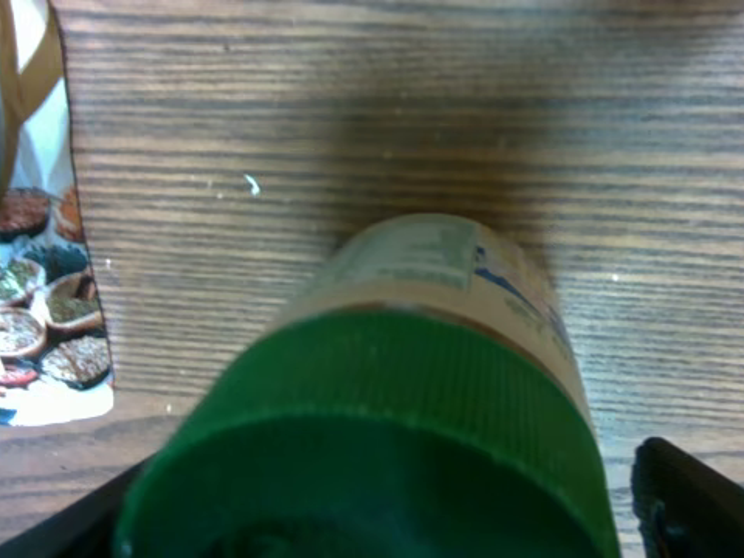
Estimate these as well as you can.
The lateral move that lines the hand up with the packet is 5 in left.
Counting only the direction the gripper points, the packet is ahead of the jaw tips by 2 in.
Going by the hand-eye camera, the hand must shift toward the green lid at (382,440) up.
